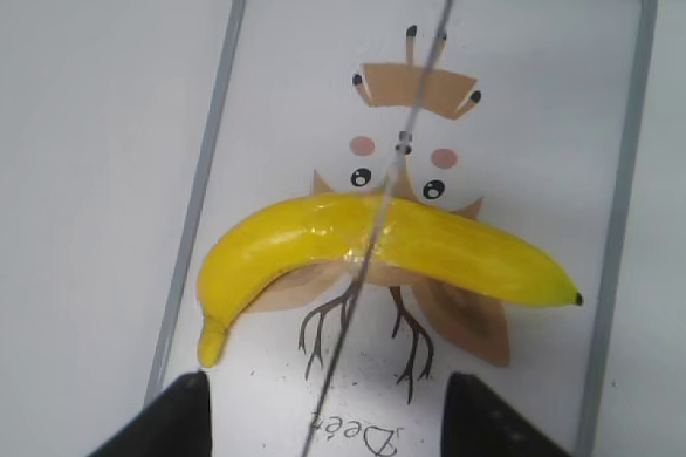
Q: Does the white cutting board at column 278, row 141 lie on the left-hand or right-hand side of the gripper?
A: left
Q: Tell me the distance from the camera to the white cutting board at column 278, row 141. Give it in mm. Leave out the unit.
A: 315
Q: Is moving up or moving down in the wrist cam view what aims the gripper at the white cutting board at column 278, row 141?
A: up
